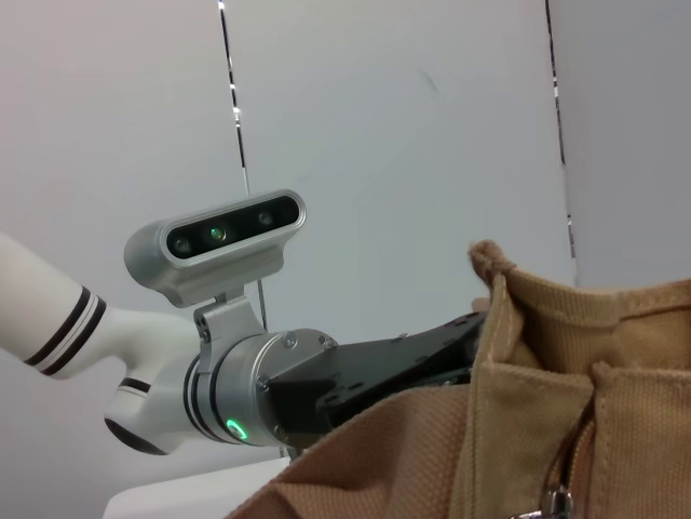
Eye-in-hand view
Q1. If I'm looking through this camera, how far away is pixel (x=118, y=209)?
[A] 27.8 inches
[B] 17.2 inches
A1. A

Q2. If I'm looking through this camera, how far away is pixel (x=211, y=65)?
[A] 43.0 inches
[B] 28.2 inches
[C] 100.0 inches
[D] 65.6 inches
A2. B

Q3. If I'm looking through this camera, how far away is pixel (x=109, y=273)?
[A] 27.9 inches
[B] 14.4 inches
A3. A

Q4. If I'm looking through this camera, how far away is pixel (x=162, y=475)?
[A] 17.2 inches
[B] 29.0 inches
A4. B

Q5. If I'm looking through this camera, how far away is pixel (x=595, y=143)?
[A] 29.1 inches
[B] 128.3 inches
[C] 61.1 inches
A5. A

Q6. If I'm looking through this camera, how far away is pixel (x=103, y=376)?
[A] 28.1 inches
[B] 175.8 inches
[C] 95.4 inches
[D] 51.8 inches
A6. A

